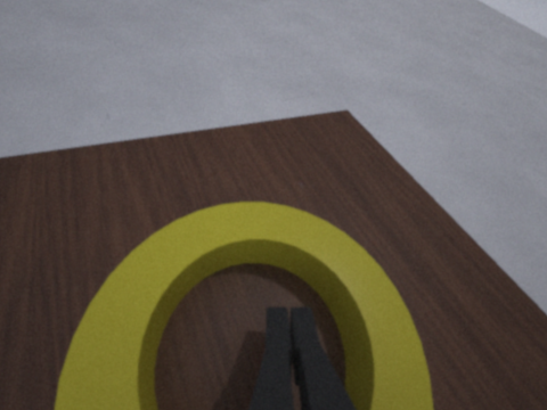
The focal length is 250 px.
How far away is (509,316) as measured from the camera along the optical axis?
0.131 metres

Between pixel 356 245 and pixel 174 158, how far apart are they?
11.7 centimetres

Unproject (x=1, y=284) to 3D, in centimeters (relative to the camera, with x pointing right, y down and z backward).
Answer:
(-10.9, 3.2, -10.1)

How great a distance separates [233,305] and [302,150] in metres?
0.117

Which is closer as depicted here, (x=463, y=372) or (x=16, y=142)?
(x=463, y=372)

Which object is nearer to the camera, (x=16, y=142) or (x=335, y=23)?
(x=16, y=142)

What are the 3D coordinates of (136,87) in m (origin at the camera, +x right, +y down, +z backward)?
(-0.106, -0.091, -0.195)

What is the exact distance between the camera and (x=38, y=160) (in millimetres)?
140

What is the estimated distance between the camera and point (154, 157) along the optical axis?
15.5 cm

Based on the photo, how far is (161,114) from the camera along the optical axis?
18.1 cm

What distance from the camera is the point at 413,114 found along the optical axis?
244mm

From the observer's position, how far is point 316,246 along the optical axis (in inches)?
4.27

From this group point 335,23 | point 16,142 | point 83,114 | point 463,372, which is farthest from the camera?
point 335,23

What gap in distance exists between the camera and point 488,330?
0.408 ft

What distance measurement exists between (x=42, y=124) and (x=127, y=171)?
67 mm

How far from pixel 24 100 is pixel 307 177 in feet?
0.631

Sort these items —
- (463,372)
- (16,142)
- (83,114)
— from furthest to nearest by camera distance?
(83,114) → (16,142) → (463,372)

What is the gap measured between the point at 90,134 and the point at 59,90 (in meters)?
0.055

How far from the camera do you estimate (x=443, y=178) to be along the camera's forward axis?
193 millimetres

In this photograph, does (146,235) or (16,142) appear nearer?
(146,235)

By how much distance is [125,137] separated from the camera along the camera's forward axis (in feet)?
0.531

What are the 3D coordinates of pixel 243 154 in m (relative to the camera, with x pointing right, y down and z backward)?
(-0.020, -0.034, -0.170)

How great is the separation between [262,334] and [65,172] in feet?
0.440
